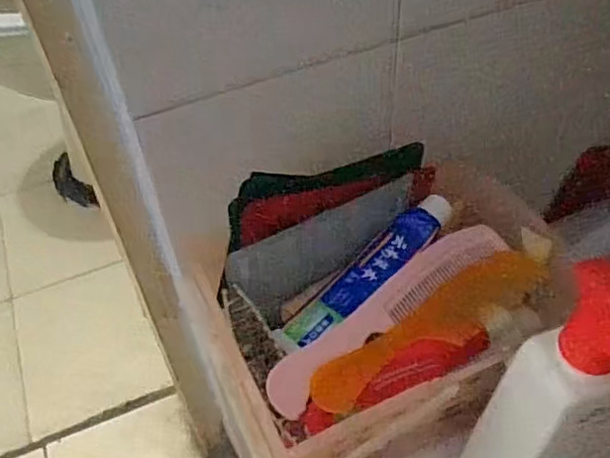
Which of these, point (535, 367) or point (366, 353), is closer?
point (535, 367)

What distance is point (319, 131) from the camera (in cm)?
52.5

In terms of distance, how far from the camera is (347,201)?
43.9cm

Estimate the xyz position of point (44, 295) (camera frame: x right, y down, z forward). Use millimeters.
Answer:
(-472, 121, 1074)

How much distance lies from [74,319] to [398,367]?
811 mm

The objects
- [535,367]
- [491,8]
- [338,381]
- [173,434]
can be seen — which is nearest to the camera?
[535,367]

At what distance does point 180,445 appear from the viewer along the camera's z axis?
2.809 feet

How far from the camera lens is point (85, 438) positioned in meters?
0.842

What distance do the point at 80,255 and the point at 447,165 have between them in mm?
721

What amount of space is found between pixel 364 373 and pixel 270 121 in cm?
21.6

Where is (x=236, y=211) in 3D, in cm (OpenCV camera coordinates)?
(-4.6, -1.2, 39.8)

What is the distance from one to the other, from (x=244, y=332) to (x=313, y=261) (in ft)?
0.240

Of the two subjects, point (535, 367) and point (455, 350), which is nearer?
point (535, 367)

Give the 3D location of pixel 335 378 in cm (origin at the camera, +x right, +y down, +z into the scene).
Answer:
(2.0, 9.7, 38.8)

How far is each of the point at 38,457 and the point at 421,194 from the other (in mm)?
681

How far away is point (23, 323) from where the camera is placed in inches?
40.84

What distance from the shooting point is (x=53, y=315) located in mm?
1057

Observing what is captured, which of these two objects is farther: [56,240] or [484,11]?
[56,240]

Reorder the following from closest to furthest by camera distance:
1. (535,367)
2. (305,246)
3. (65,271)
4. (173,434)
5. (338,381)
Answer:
(535,367) < (338,381) < (305,246) < (173,434) < (65,271)

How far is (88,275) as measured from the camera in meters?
1.100

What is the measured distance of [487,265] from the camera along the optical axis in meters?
0.435

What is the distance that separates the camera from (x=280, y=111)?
0.493 m

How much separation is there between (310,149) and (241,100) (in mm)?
85
